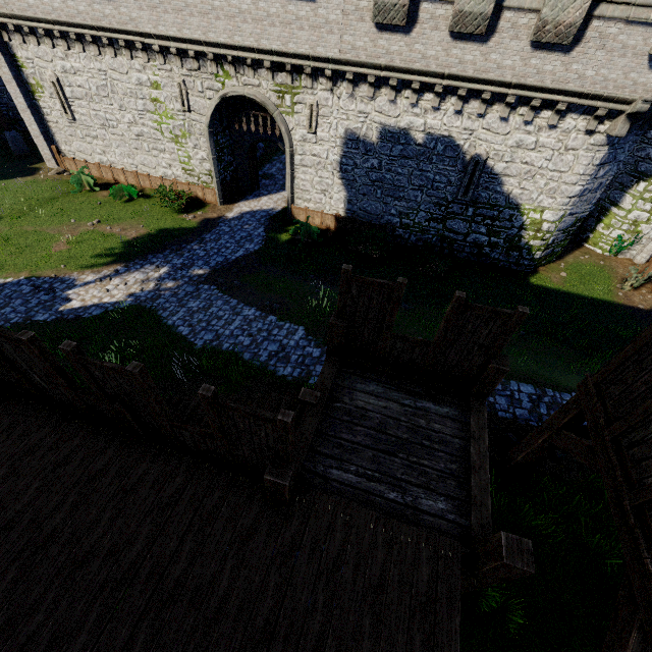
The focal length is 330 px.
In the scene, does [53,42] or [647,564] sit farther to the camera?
[53,42]

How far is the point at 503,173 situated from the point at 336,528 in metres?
17.4

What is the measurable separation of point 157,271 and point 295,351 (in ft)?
31.1

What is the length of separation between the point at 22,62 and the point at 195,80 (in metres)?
11.5

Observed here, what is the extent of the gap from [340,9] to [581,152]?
11.9 meters

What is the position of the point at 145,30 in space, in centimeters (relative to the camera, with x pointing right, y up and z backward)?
(-871, 1426, -1570)

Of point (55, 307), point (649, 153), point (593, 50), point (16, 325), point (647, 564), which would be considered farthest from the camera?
point (649, 153)

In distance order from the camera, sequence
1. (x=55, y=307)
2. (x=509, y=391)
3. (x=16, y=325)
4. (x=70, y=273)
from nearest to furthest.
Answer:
(x=509, y=391)
(x=16, y=325)
(x=55, y=307)
(x=70, y=273)

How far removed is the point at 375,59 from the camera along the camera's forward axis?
13953mm

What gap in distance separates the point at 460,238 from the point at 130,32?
65.2ft

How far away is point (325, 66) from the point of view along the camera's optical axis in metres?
14.7

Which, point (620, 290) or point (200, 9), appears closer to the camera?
point (200, 9)

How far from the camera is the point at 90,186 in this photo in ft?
71.1

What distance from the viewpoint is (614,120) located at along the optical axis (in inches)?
525

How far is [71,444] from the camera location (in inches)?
209

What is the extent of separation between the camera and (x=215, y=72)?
16.4 m

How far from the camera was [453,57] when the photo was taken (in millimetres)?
13188

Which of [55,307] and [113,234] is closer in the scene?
[55,307]

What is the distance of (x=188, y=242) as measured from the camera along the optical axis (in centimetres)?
1845

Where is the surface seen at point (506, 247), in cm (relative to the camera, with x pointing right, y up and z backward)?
(1010, 441, -1820)

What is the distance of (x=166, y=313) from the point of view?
1434 centimetres

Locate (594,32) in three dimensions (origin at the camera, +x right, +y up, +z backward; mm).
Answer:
(9585, 10495, -11641)

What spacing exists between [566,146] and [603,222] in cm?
882
